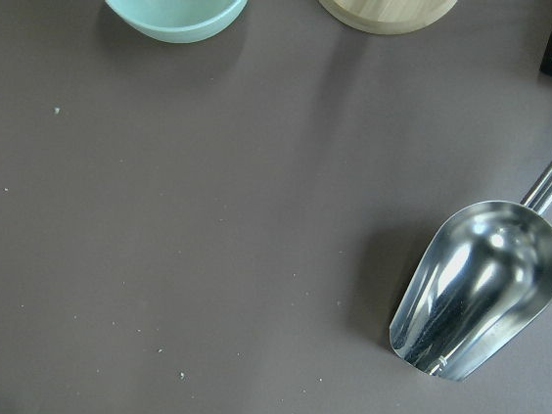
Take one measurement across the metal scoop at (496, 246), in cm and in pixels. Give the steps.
Actual size ≈ 9.4 cm
Opposite edges: (460, 210), (549, 300)
Size in the image = √((549 - 460)² + (300 - 210)²) = 127 px
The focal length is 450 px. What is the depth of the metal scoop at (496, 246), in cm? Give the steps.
Distance = focal length × actual size / size in the image = 450 × 9.4 / 127 = 33.3 cm
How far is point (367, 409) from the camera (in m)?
0.367
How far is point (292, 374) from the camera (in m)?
0.371
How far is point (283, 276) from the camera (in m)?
0.380
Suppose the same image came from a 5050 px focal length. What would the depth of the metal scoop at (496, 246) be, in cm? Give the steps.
Distance = focal length × actual size / size in the image = 5050 × 9.4 / 127 = 373.8 cm
